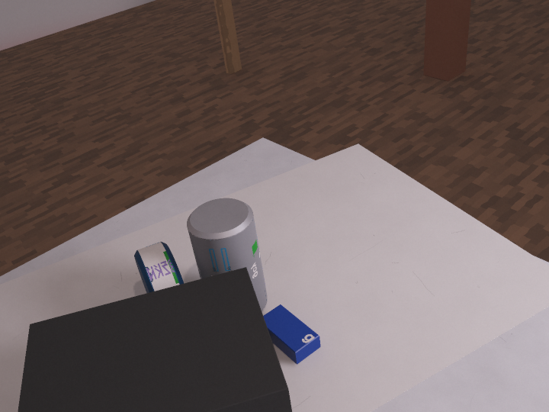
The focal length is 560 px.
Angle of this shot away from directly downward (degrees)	55
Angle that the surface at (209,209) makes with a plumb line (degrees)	90
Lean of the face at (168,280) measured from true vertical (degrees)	41
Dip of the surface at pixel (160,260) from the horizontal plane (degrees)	18
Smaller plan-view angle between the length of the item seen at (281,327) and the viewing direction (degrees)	34
